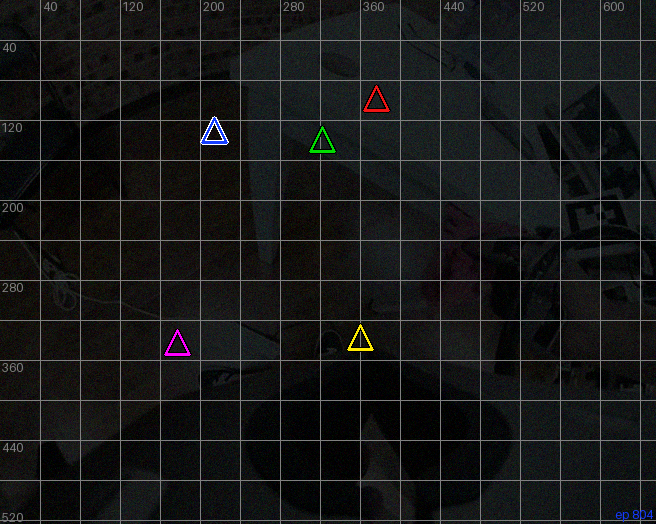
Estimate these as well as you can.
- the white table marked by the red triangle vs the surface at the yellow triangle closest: the white table marked by the red triangle
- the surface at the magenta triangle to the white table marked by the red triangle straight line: 92.5 cm
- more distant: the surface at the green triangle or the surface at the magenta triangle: the surface at the magenta triangle
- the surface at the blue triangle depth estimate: 96.6 cm
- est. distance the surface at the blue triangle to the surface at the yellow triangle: 121.9 cm
